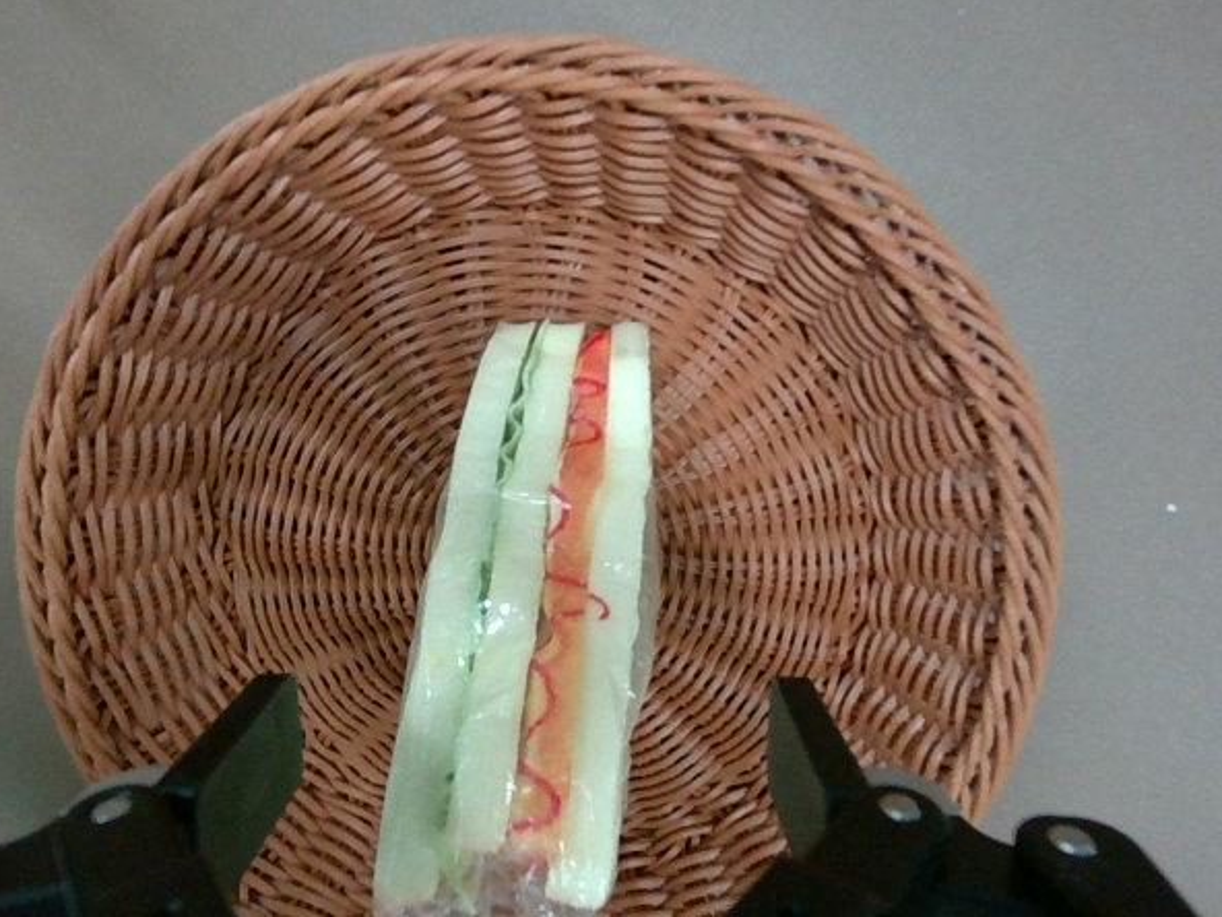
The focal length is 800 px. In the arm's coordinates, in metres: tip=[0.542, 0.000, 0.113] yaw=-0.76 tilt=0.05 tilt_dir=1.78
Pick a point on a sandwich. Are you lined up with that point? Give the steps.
Sandwich: at (543, 610)
Where the gripper would land: (543, 678)
Offset right in the picture ~ -0.001 m
Offset up in the picture ~ 0.011 m
Picture right, in the arm's axes = (cos(yaw), sin(yaw)) = (cos(-0.76), sin(-0.76)) = (0.725, -0.689)
Picture up, in the arm's axes = (-sin(yaw), cos(yaw)) = (0.689, 0.725)
Move = offset right * picture right + offset up * picture up = -0.001 * (0.725, -0.689) + 0.011 * (0.689, 0.725) = (0.007, 0.009) m
Target = tip + move = (0.542, 0.000) + (0.007, 0.009) = (0.549, 0.009) m
Length of the move = sqrt(0.007**2 + 0.009**2) = 0.011 m
Lined up (within 0.02 m)? 0.011 < 0.02, so yes
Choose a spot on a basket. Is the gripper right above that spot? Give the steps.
Basket: at (180, 440)
Where the gripper would land: (543, 678)
Offset right in the picture ~ -0.123 m
Offset up in the picture ~ 0.039 m
Picture right, in the arm's axes = (cos(yaw), sin(yaw)) = (cos(-0.76), sin(-0.76)) = (0.725, -0.689)
Picture up, in the arm's axes = (-sin(yaw), cos(yaw)) = (0.689, 0.725)
Move = offset right * picture right + offset up * picture up = -0.123 * (0.725, -0.689) + 0.039 * (0.689, 0.725) = (-0.062, 0.113) m
Target = tip + move = (0.542, 0.000) + (-0.062, 0.113) = (0.480, 0.113) m
Length of the move = sqrt((-0.062)**2 + 0.113**2) = 0.129 m
Lined up (within 0.02 m)? 0.129 >= 0.02, so no
